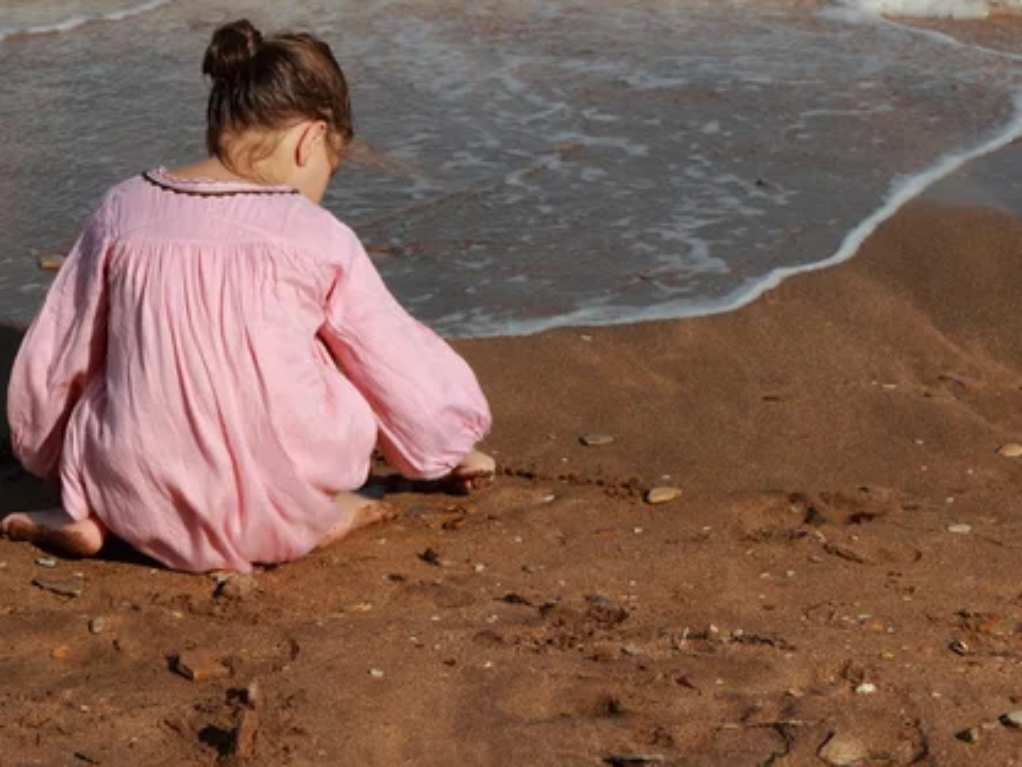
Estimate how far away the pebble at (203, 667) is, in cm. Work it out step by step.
Endpoints: (172, 667), (227, 666)
True span: about 9.3 cm
Apparent span = sqrt((227 - 172)^2 + (667 - 666)^2) = 55 px
Focal length: about 2050 px
Depth = focal length * true span / apparent span = 2050 * 9.3 / 55 = 346.6 cm
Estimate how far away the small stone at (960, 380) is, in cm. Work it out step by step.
Endpoints: (939, 374), (982, 387)
True span: about 11.1 cm
Apparent span = sqrt((982 - 939)^2 + (387 - 374)^2) = 45 px
Depth = focal length * true span / apparent span = 2050 * 11.1 / 45 = 505.7 cm
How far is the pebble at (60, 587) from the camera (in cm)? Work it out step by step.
Endpoints: (31, 582), (82, 591)
True span: about 9.8 cm
Apparent span = sqrt((82 - 31)^2 + (591 - 582)^2) = 52 px
Depth = focal length * true span / apparent span = 2050 * 9.8 / 52 = 386.3 cm
